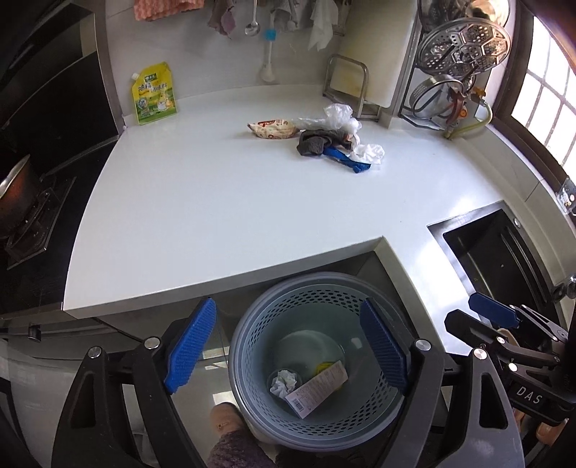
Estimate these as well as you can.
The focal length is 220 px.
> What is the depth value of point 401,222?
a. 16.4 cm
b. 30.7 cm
b
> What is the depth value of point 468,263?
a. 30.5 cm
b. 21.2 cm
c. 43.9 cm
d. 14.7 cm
a
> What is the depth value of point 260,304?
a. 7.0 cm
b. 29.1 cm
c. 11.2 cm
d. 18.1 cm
b
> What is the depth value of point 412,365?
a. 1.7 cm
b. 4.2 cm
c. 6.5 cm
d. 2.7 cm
c
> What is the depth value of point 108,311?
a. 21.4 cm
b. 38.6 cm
a
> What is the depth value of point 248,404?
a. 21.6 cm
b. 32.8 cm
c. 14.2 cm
a
